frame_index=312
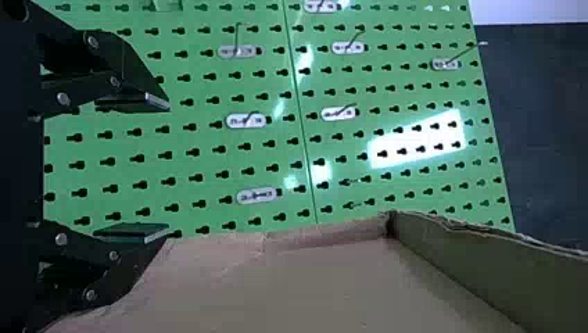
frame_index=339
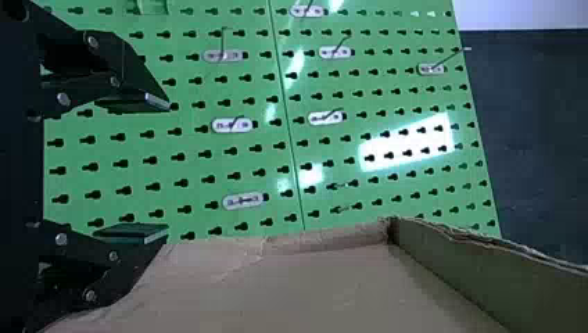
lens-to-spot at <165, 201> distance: 53.8 cm
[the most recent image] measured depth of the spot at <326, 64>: 65.5 cm
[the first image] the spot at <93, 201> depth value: 51.3 cm
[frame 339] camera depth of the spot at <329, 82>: 65.1 cm
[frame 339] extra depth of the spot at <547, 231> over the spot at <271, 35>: 73.2 cm
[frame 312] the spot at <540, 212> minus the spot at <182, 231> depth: 77.6 cm
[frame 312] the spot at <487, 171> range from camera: 70.3 cm
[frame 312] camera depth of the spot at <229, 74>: 59.5 cm
